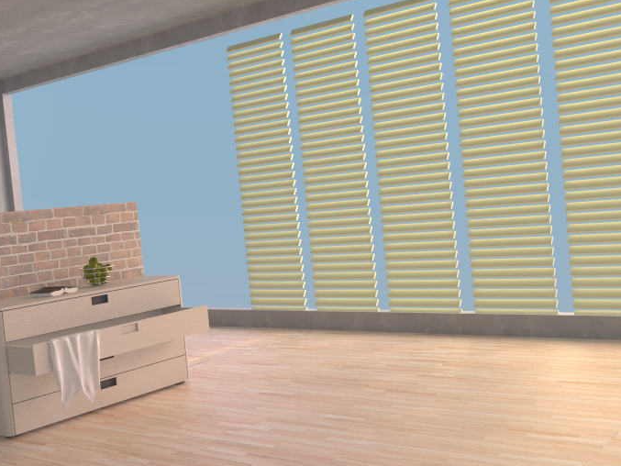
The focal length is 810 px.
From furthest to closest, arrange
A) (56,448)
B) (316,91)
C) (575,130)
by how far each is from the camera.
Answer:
(316,91), (575,130), (56,448)

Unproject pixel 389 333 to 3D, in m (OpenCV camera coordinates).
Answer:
(0.54, 0.69, 5.62)

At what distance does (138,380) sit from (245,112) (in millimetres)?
2704

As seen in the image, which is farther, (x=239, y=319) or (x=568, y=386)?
(x=239, y=319)

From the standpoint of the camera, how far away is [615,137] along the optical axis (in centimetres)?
470

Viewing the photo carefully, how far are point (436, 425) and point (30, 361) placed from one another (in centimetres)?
179

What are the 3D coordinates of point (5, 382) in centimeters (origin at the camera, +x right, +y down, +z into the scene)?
(-140, 69, 367)

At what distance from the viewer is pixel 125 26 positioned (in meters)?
6.40

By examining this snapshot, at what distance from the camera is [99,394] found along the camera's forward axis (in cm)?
408

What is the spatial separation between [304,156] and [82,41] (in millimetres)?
2296

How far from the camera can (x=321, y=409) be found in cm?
377

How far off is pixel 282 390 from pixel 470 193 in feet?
6.23

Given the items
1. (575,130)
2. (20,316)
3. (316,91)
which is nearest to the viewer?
(20,316)

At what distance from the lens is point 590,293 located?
4869 mm

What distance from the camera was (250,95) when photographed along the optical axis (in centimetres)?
627

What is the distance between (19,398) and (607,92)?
11.7 ft

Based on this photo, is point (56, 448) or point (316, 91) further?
point (316, 91)

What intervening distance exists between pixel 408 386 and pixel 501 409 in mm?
634

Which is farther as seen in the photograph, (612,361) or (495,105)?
(495,105)

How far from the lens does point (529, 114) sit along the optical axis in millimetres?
4985

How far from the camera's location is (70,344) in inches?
145

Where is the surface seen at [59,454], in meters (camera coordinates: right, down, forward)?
(-1.06, 0.94, 3.39)

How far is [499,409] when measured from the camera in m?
3.53
